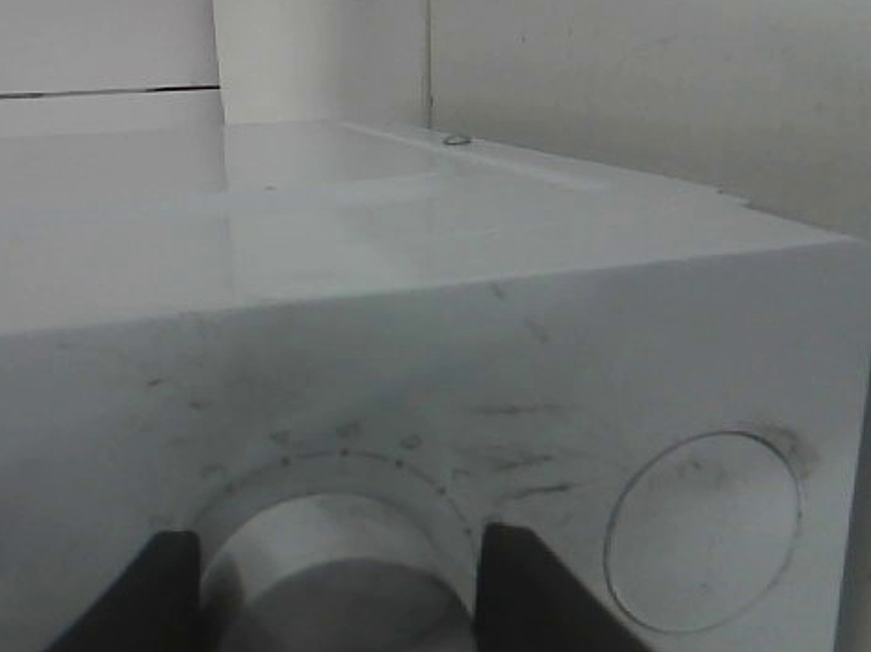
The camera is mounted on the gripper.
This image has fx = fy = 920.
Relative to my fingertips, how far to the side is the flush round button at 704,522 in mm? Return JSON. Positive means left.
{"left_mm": -60}

